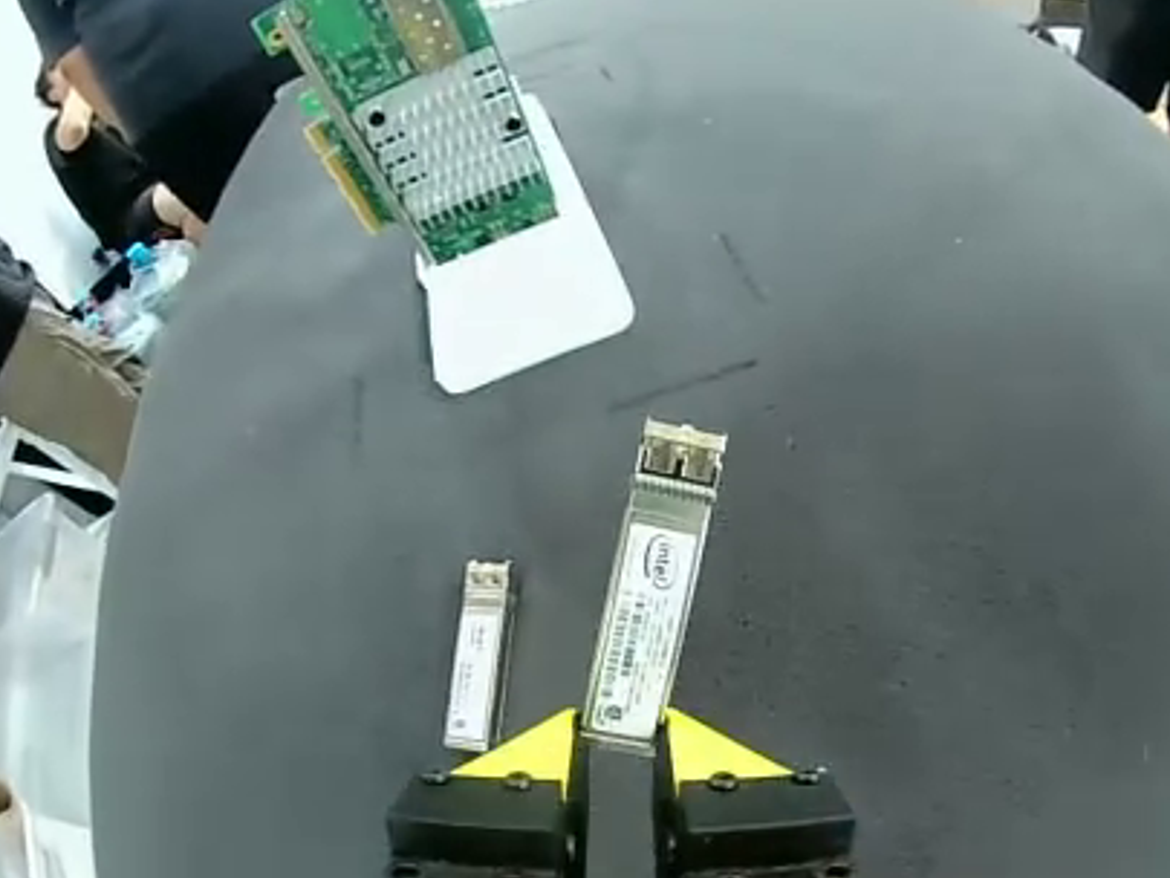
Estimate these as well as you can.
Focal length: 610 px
I'd like the distance from the camera to the silver labelled optical module @ (x=683, y=460). Answer in cm.
10.2
Next: overall length of the silver labelled optical module @ (x=683, y=460). Answer in cm.
5.6
Hey, how wide's the silver labelled optical module @ (x=683, y=460), in cm?
1.4
